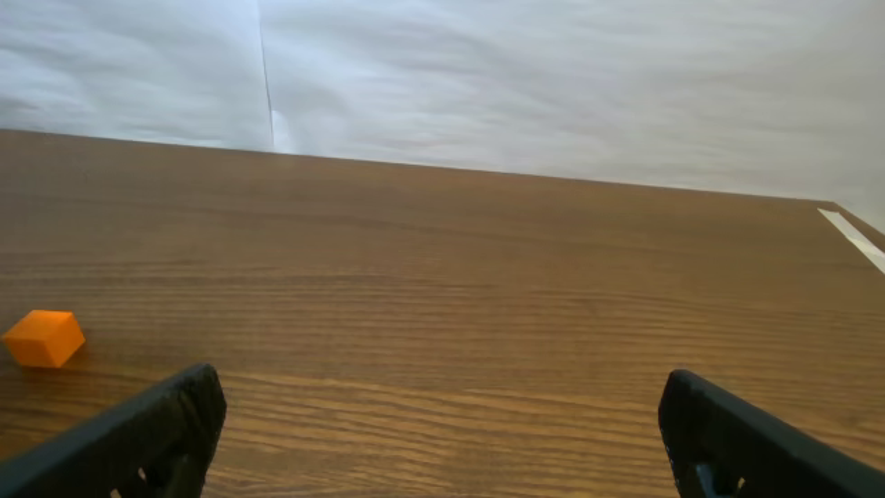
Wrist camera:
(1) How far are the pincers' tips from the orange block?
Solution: 31.5 cm
